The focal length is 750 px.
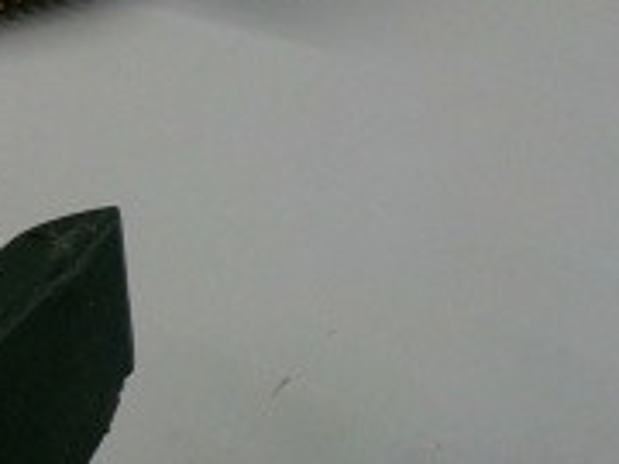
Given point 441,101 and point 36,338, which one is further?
point 441,101

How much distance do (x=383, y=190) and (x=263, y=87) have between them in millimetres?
74

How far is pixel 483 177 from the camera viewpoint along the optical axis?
0.231 metres

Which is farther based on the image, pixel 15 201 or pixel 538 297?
pixel 15 201

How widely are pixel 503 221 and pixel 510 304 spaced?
1.19 inches

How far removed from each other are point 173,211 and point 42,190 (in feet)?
0.161

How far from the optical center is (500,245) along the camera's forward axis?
8.32 inches

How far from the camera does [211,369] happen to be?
0.647 feet

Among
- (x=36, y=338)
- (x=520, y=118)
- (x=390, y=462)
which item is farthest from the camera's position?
(x=520, y=118)

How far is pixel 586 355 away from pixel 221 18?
0.698 ft

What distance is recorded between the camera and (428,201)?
0.228 m

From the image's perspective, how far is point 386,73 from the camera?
276 mm

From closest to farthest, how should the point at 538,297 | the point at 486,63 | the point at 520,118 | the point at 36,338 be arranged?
the point at 36,338
the point at 538,297
the point at 520,118
the point at 486,63

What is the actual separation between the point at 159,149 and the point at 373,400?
0.411 feet

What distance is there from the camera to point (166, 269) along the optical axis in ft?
0.735

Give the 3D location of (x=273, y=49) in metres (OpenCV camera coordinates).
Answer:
(-0.014, -0.073, 0.298)

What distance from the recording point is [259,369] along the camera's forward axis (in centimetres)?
19.5

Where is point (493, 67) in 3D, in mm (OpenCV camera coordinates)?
(69, -61, 270)

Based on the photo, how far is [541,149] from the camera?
0.776 ft

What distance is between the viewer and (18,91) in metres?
0.301

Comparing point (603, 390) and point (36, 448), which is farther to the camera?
point (603, 390)

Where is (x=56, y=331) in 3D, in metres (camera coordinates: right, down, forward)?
(-0.024, 0.009, 0.075)
